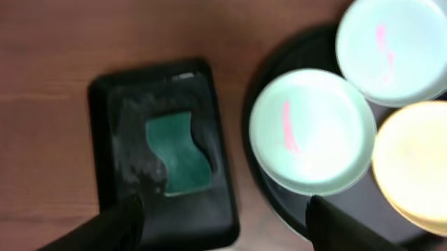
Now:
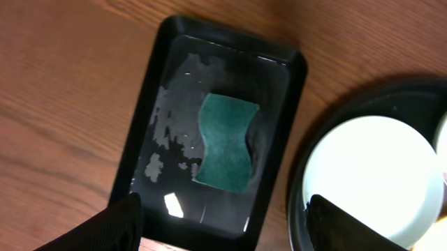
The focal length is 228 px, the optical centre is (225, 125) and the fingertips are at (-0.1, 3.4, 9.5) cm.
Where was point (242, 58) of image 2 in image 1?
[164, 84]
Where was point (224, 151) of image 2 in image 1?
[178, 159]
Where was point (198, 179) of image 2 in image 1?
[169, 192]
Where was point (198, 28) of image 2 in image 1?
[120, 78]
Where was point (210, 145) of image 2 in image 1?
[167, 160]
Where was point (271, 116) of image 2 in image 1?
[208, 115]
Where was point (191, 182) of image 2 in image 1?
[170, 199]
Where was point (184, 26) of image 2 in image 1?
[109, 82]
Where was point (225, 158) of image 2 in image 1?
[182, 165]
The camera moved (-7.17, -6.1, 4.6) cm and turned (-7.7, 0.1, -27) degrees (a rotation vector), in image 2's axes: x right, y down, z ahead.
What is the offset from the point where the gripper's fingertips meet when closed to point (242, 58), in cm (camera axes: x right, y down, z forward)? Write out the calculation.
In image 1: (164, 84)
Lens distortion: small
Without the rotation = (164, 84) rotated by (7.7, -0.1, 27) degrees = (195, 28)
Shift in x = 195 - 242 = -47 px
Pixels from centre = 195 - 225 = -30 px
Depth = (focal length × move right - pixels from centre × move ahead) / shift = (228 × (-7.17) - (-30) × 4.6) / (-47) = (-1634.76 - (-138)) / (-47) = -1496.76 / (-47) = 31.8 cm
Right of the camera = (x - centre x) × depth / focal length = (242 - 225) × 31.8 / 228 = 2.4 cm
Down from the camera = (y - centre y) × depth / focal length = (58 - 125) × 31.8 / 228 = -9.3 cm
Offset = (right, down, depth) - fingertips = (2.4, -9.3, 31.8) - (-0.1, 3.4, 9.5) = (2.5, -12.7, 22.3) cm
Would the fingertips close on that exact spot? no
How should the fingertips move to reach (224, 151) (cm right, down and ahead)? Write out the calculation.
In image 1: (178, 159)
Lens distortion: small
Without the rotation = (178, 159) rotated by (7.7, -0.1, 27) degrees = (175, 104)
Shift in x = 175 - 224 = -49 px
Pixels from centre = 175 - 225 = -50 px
Depth = (focal length × move right - pixels from centre × move ahead) / shift = (228 × (-7.17) - (-50) × 4.6) / (-49) = (-1634.76 - (-230)) / (-49) = -1404.76 / (-49) = 28.7 cm
Right of the camera = (x - centre x) × depth / focal length = (224 - 225) × 28.7 / 228 = -0.1 cm
Down from the camera = (y - centre y) × depth / focal length = (151 - 125) × 28.7 / 228 = 3.3 cm
Offset = (right, down, depth) - fingertips = (-0.1, 3.3, 28.7) - (-0.1, 3.4, 9.5) = (0.0, -0.1, 19.2) cm
Would the fingertips close on that exact spot? no
